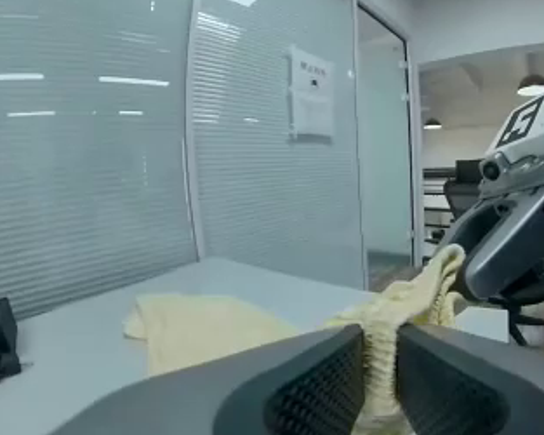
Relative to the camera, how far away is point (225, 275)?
2.850 feet

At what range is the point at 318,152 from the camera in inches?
57.04

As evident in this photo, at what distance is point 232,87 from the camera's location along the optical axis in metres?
1.119

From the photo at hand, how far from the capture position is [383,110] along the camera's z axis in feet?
6.075

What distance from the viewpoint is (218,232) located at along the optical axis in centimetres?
114.6

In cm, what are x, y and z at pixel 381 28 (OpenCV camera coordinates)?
(80.7, -162.1, 177.7)

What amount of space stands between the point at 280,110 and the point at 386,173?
109.9cm

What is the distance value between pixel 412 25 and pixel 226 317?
2893mm

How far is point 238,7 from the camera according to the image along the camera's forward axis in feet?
3.517

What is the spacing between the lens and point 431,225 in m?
2.349

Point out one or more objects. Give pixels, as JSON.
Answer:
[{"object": "ribbed hem", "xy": [386, 355]}]

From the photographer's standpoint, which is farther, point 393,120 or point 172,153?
point 393,120

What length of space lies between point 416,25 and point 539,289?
2.665 metres

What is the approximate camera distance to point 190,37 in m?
0.975

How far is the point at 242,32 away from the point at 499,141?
50.02 inches

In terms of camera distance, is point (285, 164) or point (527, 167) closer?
point (527, 167)

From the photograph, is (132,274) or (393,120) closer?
(132,274)

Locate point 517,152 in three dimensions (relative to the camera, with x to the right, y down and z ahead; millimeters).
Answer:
(195, -54, 147)
